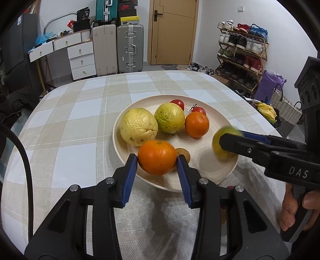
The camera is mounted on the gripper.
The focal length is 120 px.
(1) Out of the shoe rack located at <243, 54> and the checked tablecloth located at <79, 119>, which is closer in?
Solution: the checked tablecloth
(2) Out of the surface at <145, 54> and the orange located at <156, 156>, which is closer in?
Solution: the orange located at <156, 156>
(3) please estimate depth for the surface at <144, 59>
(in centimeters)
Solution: roughly 225.3 centimeters
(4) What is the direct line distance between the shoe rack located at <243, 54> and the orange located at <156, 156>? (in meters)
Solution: roughly 2.027 meters
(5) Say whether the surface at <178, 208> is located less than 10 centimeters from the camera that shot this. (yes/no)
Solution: no
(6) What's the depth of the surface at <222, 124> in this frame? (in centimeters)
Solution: roughly 23.8 centimeters
